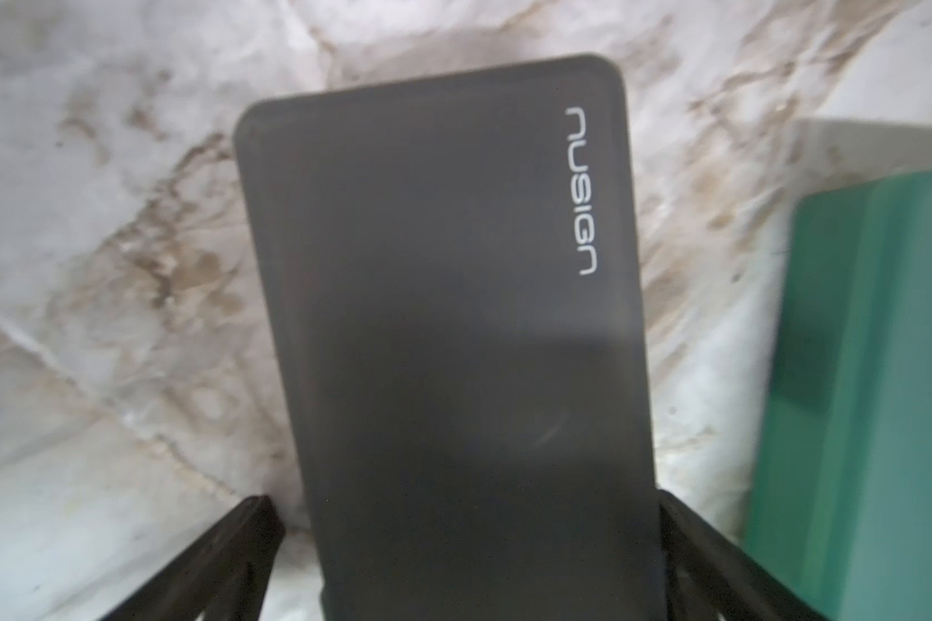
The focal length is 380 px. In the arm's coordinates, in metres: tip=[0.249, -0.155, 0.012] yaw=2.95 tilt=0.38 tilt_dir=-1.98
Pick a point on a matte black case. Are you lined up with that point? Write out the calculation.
Matte black case: pixel (405, 220)
Where the gripper would land: (456, 503)
Error right in the picture ≈ -0.012 m
Error up in the picture ≈ 0.066 m
Picture right, in the arm's axes = (cos(yaw), sin(yaw)) = (cos(2.95), sin(2.95)) = (-0.982, 0.190)
Picture up, in the arm's axes = (-sin(yaw), cos(yaw)) = (-0.190, -0.982)
Move = error right × picture right + error up × picture up = -0.012 × (-0.982, 0.190) + 0.066 × (-0.190, -0.982) = (-0.001, -0.067) m
New position = tip + move = (0.249, -0.155) + (-0.001, -0.067) = (0.248, -0.222) m
Length of the move = √((-0.001)² + (-0.067)²) = 0.067 m
Lined up (within 0.02 m)? 0.067 ≥ 0.02, so no
